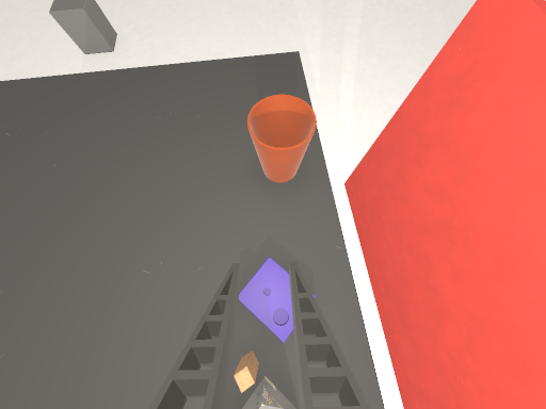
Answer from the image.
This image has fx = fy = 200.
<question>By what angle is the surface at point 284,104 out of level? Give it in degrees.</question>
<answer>83</answer>
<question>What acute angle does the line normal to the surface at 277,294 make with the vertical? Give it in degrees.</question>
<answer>0</answer>
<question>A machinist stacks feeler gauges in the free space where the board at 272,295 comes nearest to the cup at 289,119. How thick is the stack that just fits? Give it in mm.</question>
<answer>120</answer>
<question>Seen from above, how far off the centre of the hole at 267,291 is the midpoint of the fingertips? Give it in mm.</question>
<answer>23</answer>
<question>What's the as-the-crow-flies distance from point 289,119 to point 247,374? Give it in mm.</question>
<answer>311</answer>
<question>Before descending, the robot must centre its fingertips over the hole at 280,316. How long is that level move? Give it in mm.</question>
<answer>54</answer>
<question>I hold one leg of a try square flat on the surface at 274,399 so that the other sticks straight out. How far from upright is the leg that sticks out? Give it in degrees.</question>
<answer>90</answer>
